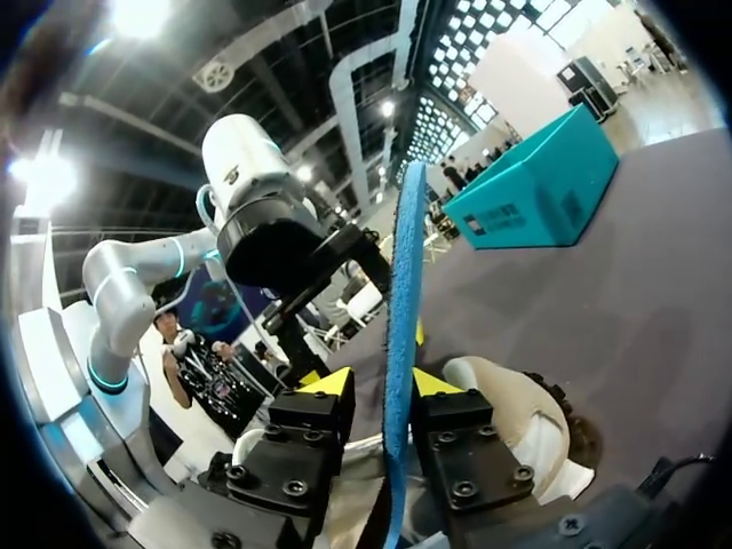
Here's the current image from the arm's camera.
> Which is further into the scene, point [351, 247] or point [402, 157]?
Point [402, 157]
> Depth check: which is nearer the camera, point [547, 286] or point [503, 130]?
Point [547, 286]
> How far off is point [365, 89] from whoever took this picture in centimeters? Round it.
514 cm
